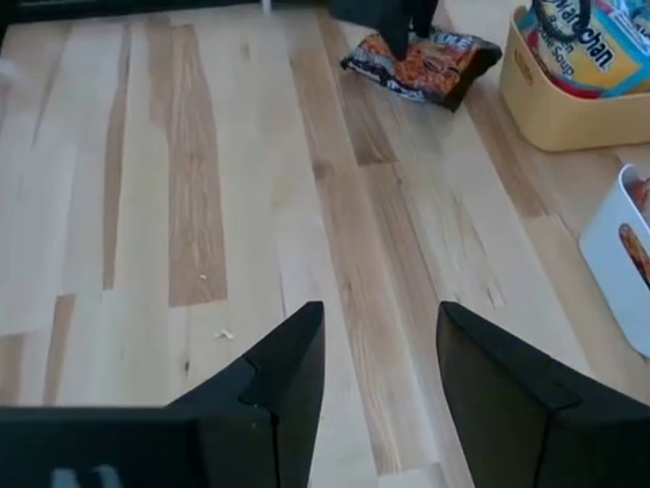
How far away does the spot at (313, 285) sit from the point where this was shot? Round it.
36 cm
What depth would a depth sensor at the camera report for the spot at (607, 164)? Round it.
43 cm
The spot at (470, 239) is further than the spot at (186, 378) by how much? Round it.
6 cm
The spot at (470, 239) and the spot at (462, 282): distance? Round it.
4 cm
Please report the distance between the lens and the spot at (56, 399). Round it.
31 cm
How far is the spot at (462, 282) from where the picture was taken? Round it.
36 cm
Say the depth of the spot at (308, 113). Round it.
46 cm
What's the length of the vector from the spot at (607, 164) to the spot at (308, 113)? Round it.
31 cm
